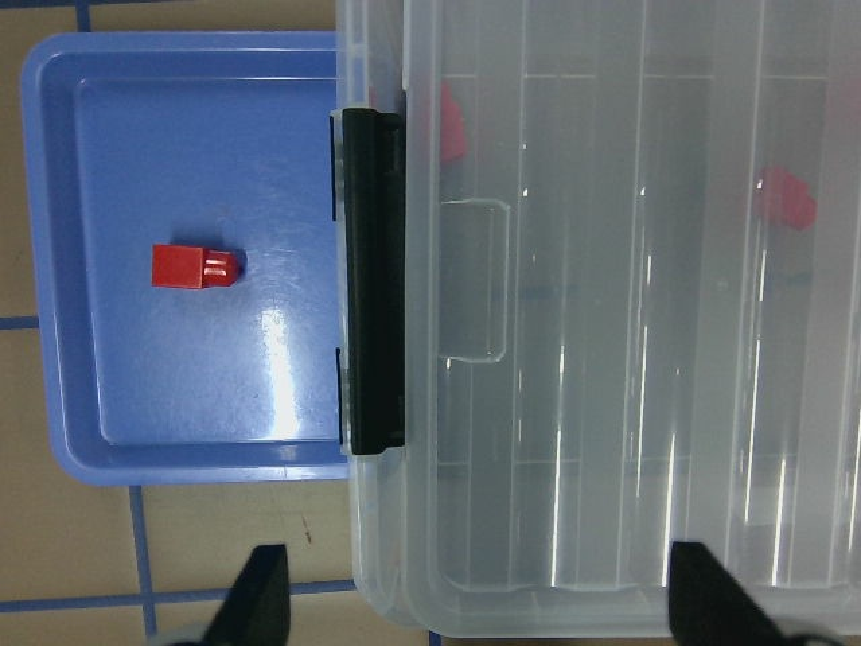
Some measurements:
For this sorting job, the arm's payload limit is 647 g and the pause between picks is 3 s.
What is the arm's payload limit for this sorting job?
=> 647 g
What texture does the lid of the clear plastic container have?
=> Parallel raised ridges
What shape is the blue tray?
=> It is a rectangle with rounded corners.
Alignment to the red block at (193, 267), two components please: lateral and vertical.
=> left: 18.9 centimeters and up: 6.8 centimeters
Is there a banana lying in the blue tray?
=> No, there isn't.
